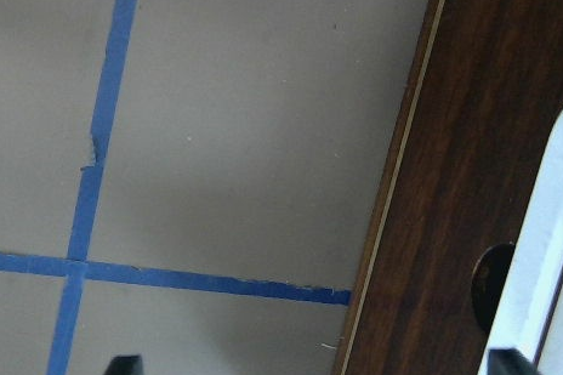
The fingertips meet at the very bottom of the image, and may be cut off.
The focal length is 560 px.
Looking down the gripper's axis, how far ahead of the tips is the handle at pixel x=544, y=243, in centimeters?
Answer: Measured along the approach axis, the fingertips are short of the handle at pixel x=544, y=243 by 0.6 centimeters.
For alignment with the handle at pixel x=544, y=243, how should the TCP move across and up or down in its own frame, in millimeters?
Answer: In the end effector's frame, pointing the fingers straight at the handle at pixel x=544, y=243 calls for a shift of 68 millimeters to the right and 34 millimeters up.
